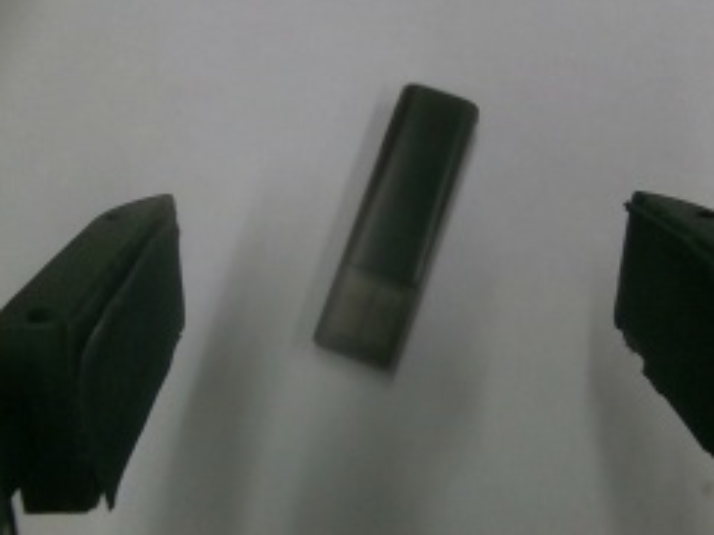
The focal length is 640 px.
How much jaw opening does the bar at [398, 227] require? 18 millimetres
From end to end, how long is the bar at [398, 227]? 61 millimetres
